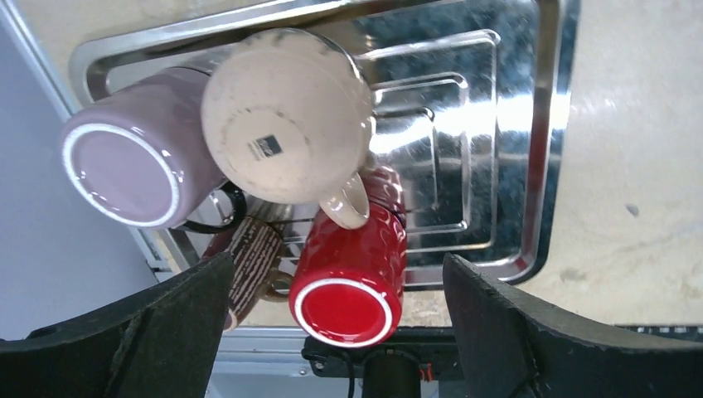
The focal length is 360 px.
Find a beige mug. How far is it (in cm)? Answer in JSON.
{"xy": [286, 116], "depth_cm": 17.2}
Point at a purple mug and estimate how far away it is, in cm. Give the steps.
Location: (133, 162)
Opposite edges: (122, 89), (176, 225)
Size in the image = √((176 - 122)² + (225 - 89)²) = 146 px
True size ≈ 8.6 cm
Depth = focal length · true size / size in the image = 360 · 8.6 / 146 = 21.2 cm
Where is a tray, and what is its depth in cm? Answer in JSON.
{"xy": [547, 124], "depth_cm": 24.6}
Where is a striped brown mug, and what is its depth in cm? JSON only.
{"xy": [253, 257], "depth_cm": 29.5}
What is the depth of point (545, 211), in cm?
28.1
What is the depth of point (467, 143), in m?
0.264
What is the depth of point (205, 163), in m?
0.218
